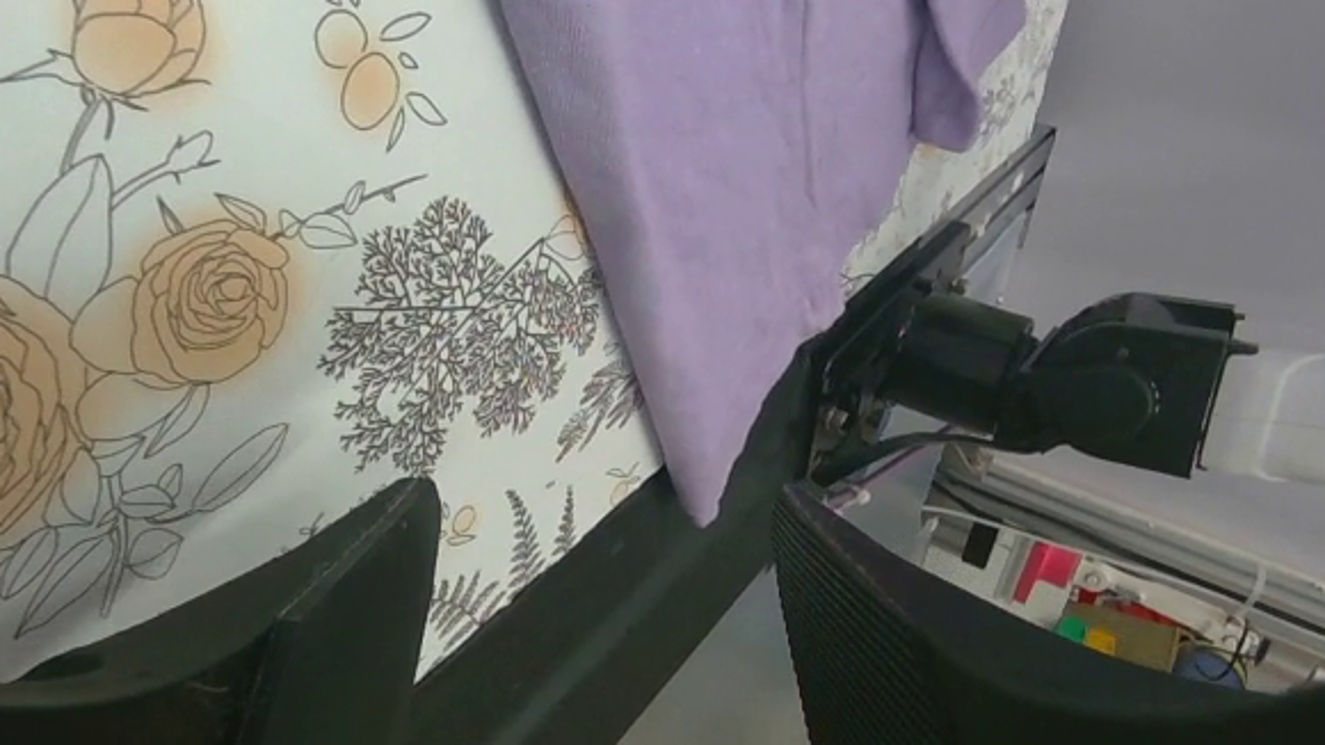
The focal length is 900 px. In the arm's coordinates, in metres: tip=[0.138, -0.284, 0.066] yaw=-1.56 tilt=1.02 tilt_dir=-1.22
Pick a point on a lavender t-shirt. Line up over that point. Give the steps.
Lavender t-shirt: pixel (743, 17)
Spot straight below the gripper: (376, 407)
Offset right in the picture ≈ 0.130 m
Offset up in the picture ≈ 0.052 m
Picture right, in the arm's axes = (cos(yaw), sin(yaw)) = (cos(-1.56), sin(-1.56)) = (0.011, -1.000)
Picture up, in the arm's axes = (-sin(yaw), cos(yaw)) = (1.000, 0.011)
Move = offset right * picture right + offset up * picture up = 0.130 * (0.011, -1.000) + 0.052 * (1.000, 0.011) = (0.053, -0.129) m
Target = tip + move = (0.138, -0.284) + (0.053, -0.129) = (0.191, -0.413) m
Length of the move = sqrt(0.053^2 + (-0.129)^2) = 0.139 m
Lined up before the move (within 0.02 m)? 0.139 >= 0.02, so no
